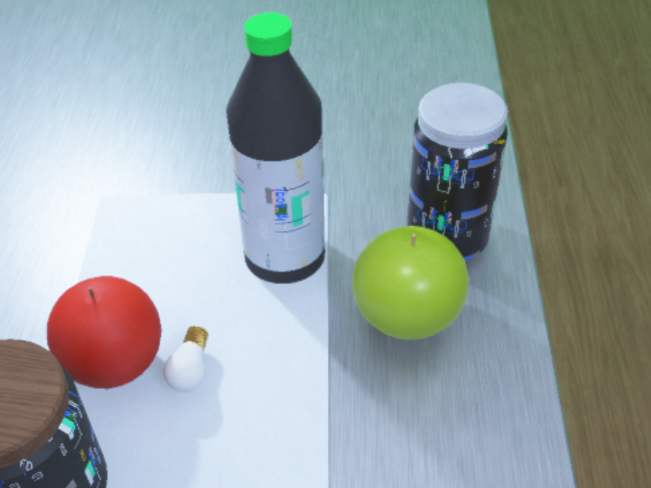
depth from camera for the bulb seen at (x=187, y=362) 22.9 in
depth from camera for the bottle seen at (x=277, y=156) 22.7 in
depth from camera for point (x=97, y=305) 22.0 in
depth from camera for point (x=254, y=54) 21.5 in
depth from camera for point (x=195, y=45) 36.1 in
depth from camera for point (x=54, y=335) 22.1 in
